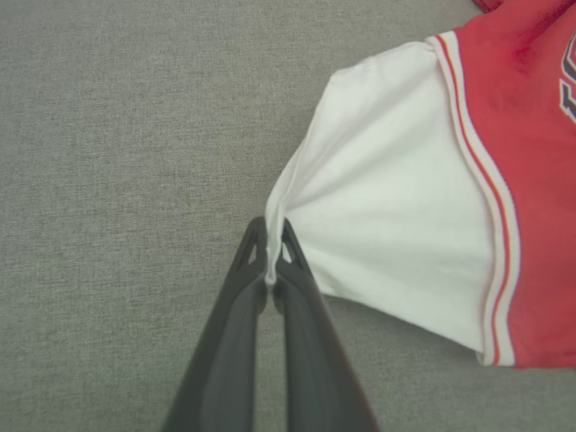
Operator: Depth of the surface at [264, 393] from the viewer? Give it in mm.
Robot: Its depth is about 129mm.
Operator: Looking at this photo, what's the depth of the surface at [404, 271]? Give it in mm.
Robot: Close to 149mm.
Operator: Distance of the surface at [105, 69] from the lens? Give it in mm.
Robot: Roughly 165mm.
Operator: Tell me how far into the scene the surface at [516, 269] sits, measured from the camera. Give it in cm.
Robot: It's about 15.7cm away.
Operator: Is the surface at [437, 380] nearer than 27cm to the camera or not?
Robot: yes
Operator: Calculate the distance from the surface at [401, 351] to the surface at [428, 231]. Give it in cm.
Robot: Somewhere around 6.0cm.
